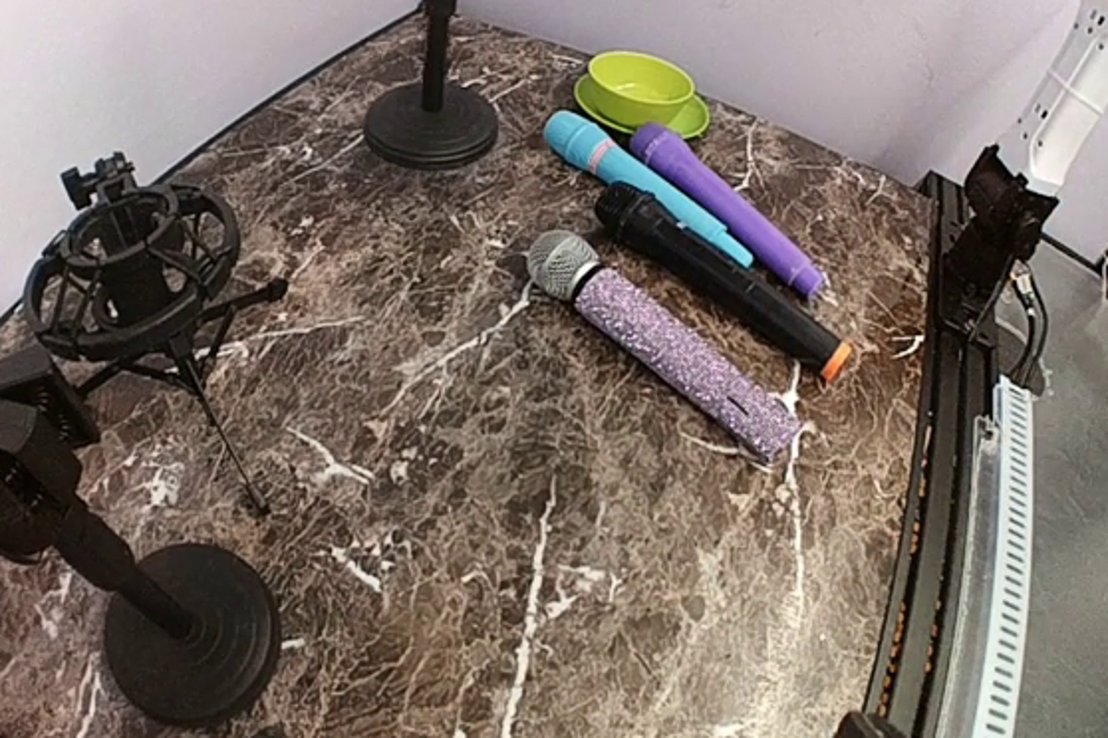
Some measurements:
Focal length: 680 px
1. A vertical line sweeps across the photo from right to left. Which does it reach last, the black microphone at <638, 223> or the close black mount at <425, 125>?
The close black mount
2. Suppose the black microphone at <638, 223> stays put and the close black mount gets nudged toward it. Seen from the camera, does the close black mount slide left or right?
Right
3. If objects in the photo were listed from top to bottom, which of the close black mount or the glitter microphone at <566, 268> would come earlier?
The close black mount
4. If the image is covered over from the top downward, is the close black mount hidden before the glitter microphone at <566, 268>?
Yes
